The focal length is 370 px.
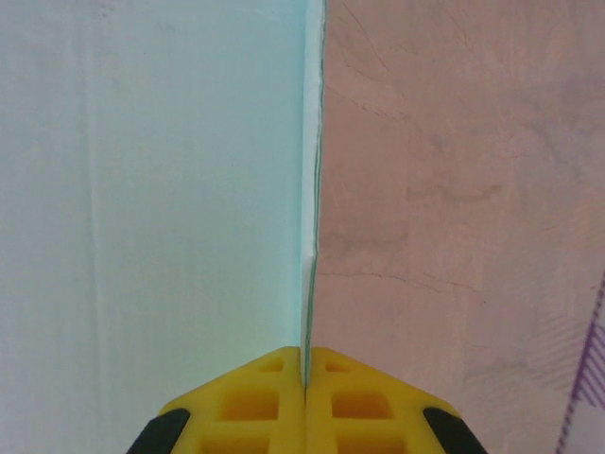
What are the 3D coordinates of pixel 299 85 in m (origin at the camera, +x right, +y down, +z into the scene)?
(0.000, -0.055, 0.143)

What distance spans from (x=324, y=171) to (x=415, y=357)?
0.397 ft

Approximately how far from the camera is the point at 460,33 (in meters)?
0.198

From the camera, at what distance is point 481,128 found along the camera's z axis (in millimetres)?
220

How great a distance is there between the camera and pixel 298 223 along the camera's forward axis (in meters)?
0.150

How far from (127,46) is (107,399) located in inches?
4.24

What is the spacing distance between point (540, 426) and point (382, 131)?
319 mm

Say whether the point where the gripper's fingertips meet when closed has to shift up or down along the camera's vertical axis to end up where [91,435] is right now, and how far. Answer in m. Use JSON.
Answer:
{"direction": "down", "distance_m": 0.029}

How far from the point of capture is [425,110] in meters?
0.188

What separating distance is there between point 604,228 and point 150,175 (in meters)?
0.428

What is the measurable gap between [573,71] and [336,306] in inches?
10.84

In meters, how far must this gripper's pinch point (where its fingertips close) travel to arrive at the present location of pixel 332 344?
0.079

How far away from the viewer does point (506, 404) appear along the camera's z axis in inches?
11.06

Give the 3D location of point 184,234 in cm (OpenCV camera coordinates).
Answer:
(-3.8, 0.2, 12.4)

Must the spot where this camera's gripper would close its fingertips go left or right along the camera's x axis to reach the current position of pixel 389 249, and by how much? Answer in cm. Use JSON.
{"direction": "right", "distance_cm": 4.4}

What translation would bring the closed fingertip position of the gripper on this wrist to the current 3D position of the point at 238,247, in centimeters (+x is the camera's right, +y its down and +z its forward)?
(-2.3, -2.8, 4.3)

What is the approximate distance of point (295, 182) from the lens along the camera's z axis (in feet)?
0.483

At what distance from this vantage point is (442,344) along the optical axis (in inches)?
8.69

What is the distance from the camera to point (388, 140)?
17.5 centimetres

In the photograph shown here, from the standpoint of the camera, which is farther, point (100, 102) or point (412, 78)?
point (412, 78)

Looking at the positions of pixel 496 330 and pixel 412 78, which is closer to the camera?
pixel 412 78

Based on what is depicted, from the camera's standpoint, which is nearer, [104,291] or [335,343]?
[104,291]

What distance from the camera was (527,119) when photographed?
0.822 feet

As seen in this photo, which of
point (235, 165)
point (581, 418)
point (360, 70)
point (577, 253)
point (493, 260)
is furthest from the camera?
point (581, 418)

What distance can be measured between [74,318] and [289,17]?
0.413 ft

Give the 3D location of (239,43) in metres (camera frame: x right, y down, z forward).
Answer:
(-0.020, -0.064, 0.128)

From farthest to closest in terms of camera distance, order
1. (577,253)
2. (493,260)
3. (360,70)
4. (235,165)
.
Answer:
(577,253), (493,260), (360,70), (235,165)
